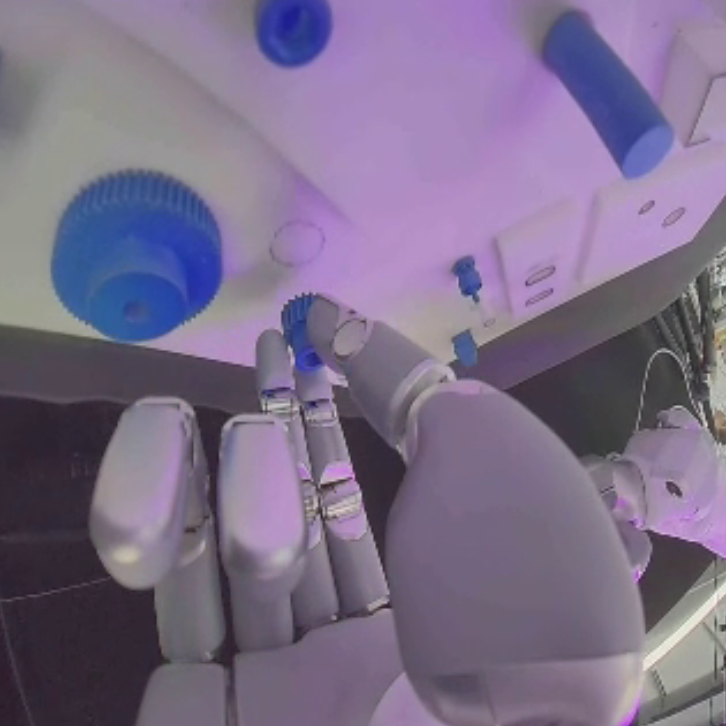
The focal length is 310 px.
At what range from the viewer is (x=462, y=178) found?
0.365ft

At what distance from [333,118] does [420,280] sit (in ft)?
0.383

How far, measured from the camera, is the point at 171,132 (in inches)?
2.84

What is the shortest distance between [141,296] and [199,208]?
0.029 metres

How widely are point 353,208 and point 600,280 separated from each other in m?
0.271

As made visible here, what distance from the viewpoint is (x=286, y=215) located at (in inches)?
4.53

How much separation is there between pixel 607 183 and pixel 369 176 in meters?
0.141

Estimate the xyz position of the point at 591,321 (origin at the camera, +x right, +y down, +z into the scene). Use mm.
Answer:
(328, -61, 378)

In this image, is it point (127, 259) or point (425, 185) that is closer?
point (127, 259)

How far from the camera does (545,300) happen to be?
24.4cm

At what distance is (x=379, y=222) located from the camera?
0.120m

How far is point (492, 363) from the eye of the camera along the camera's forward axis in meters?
0.417

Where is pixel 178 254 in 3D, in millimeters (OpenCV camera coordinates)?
(-61, -30, 93)

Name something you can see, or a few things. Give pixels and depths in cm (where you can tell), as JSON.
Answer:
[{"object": "larger blue gear", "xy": [137, 254], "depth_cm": 8.0}, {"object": "small blue gear", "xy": [303, 319]}, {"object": "pale round boss", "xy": [296, 245], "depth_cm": 13.0}]

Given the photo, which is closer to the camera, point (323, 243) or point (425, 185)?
point (425, 185)

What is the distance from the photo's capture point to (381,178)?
3.98 inches

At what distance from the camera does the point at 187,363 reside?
174 mm

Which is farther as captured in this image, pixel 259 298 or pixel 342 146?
pixel 259 298
